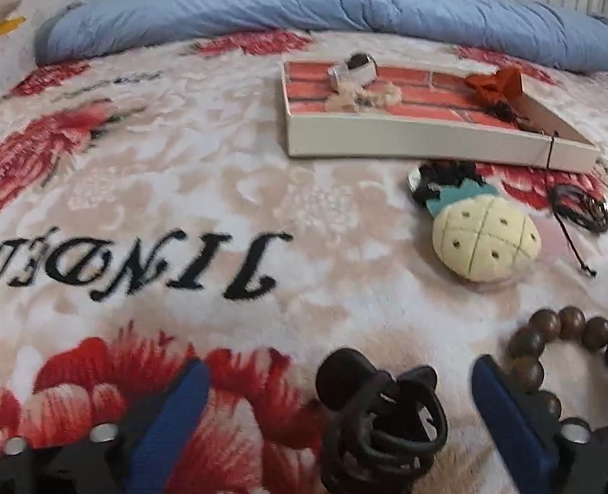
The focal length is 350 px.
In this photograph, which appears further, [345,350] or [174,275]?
[174,275]

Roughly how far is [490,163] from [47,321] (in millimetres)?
361

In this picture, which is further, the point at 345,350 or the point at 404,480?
the point at 345,350

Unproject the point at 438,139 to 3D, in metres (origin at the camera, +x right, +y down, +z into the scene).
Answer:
(0.107, -0.089, 0.264)

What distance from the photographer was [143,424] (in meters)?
0.072

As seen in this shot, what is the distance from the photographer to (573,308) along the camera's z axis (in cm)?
15.2

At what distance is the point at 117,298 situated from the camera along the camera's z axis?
0.176 m

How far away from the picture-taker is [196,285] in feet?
0.599

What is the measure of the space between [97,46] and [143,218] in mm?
862

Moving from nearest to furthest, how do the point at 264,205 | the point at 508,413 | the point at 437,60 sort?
the point at 508,413 → the point at 264,205 → the point at 437,60

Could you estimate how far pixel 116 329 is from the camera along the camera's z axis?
16.0cm

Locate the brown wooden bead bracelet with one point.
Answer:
(583, 325)

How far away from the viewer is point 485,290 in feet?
0.586

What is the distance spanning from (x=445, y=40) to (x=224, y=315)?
2.963 ft

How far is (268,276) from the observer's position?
0.618 ft

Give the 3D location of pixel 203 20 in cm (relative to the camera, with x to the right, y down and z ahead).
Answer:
(-25.6, -55.1, 71.3)

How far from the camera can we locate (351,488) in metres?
0.092

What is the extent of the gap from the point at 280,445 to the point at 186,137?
0.283 meters
